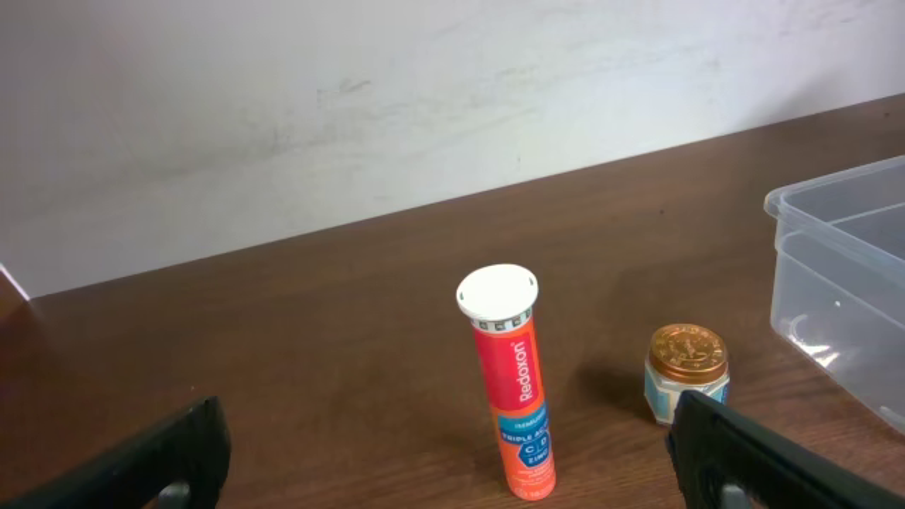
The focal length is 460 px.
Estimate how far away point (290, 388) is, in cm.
36.6
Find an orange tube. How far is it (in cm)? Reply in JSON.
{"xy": [512, 382], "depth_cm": 19.5}
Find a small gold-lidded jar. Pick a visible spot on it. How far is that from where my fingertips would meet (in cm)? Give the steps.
Where the fingertips would meet: at (450, 418), depth ≈ 9.5 cm
Small gold-lidded jar: at (685, 371), depth ≈ 23.7 cm
Ahead = object depth - fingertip depth = 23.7 - 9.5 = 14.2 cm
Right of the fingertips ≈ 12.0 cm
Down from the fingertips ≈ 2.6 cm
Straight-line distance = √(ahead² + right² + down²) = √(14.2² + 12.0² + 2.6²) = 18.8 cm
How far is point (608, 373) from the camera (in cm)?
31.3
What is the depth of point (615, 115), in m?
0.595
